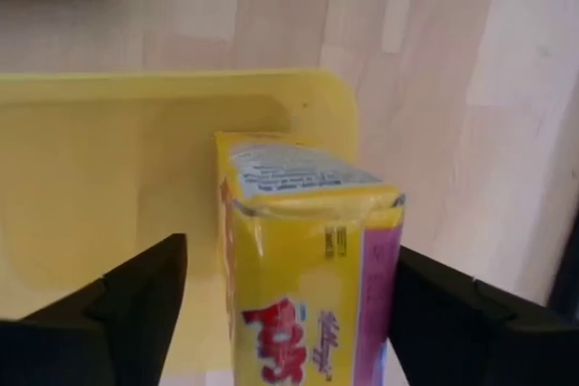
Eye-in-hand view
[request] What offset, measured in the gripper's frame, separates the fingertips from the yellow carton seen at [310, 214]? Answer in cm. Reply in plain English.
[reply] Estimate: 0.4 cm to the right, 2.4 cm up and 2.6 cm back.
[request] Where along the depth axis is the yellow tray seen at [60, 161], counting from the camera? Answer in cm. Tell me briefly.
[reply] Approximately 19.0 cm.
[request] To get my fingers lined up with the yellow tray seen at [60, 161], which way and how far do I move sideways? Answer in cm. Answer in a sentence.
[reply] It comes to 11.2 cm to the left.
